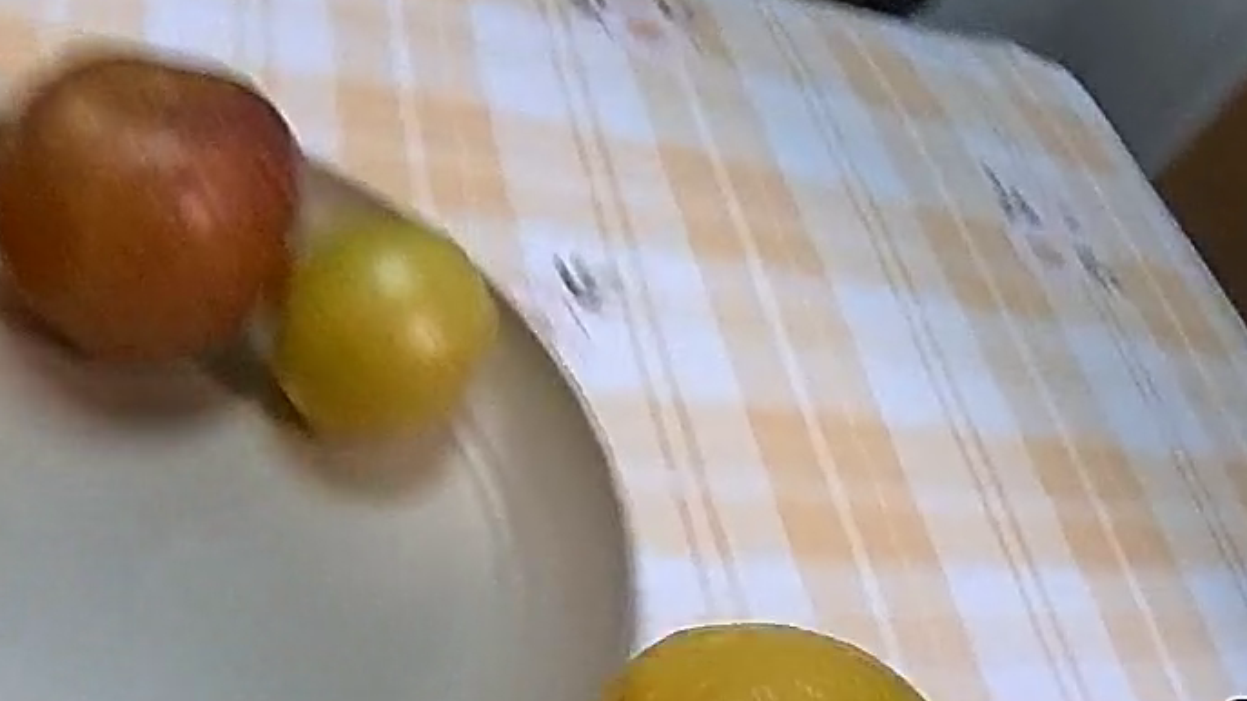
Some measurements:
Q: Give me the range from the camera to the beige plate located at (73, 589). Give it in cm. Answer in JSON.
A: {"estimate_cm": 23.1}
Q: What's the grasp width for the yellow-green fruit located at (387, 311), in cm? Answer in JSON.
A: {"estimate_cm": 4.5}
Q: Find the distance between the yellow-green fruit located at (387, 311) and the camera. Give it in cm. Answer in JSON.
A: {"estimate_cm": 26.2}
